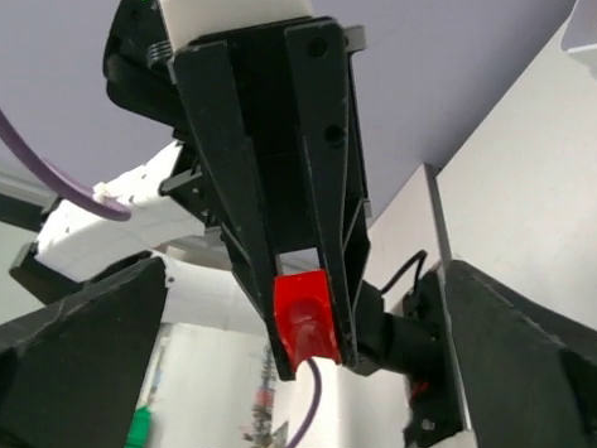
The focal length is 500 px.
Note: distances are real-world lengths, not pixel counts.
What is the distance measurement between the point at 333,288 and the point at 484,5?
1.713ft

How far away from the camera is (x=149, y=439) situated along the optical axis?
223.5 centimetres

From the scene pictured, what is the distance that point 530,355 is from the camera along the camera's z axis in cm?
8.7

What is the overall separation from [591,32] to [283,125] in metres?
0.41

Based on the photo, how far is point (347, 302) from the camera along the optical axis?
0.19 metres

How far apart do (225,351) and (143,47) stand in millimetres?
2378

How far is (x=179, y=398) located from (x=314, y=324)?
2.39m

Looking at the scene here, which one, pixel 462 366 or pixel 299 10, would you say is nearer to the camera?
pixel 462 366

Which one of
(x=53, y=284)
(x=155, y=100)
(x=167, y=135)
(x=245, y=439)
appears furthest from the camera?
(x=245, y=439)

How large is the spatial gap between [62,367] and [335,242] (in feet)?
0.34

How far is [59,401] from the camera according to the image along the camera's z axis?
0.10 m

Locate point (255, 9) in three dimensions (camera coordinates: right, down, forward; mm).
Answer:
(-16, -79, 181)

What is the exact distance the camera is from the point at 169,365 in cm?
241.7

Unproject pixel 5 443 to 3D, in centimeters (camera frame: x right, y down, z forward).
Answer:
(-4.5, 3.4, 7.9)

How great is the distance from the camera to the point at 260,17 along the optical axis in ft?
0.60

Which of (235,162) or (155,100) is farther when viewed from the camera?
(155,100)

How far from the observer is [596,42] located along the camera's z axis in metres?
0.44

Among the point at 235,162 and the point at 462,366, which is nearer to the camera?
the point at 462,366

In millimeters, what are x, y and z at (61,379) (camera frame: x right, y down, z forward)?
(-44, 29, 95)

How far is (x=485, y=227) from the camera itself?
552 millimetres

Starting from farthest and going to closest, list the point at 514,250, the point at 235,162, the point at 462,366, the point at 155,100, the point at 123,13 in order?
the point at 514,250 > the point at 155,100 > the point at 123,13 > the point at 235,162 > the point at 462,366

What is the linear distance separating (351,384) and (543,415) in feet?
2.31

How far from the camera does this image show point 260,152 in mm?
183
